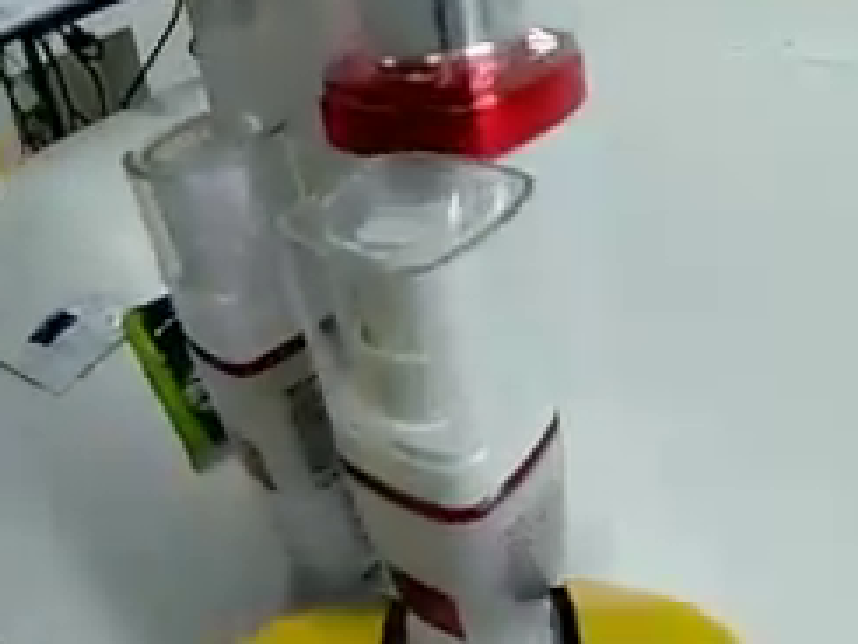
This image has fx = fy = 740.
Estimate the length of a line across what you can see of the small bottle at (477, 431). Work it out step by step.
True span ≈ 3.1 cm
Opposite edges: (342, 447), (558, 422)
Span in pixels = sqrt((558 - 342)^2 + (447 - 422)^2) = 217 px
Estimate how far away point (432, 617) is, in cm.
12.0
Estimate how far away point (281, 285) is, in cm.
13.1
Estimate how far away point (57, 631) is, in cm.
16.7
